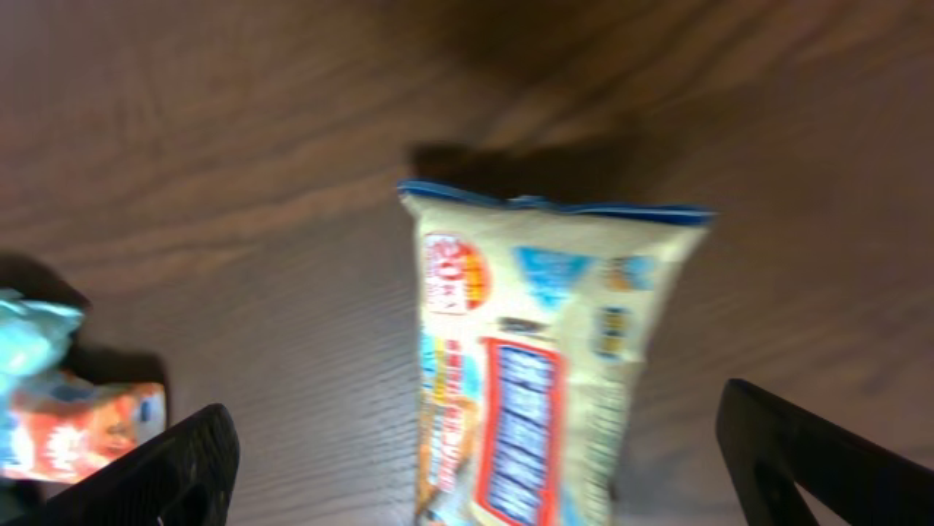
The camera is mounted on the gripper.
**Question:** How far is the packet @ (546, 276) displaced sideways from the gripper fingers (cm)?
**Answer:** 3.2 cm to the right

**Question:** How far ahead of the fingertips, in the direction they point, is the packet @ (546, 276) (cm)?
**Answer:** 9.4 cm

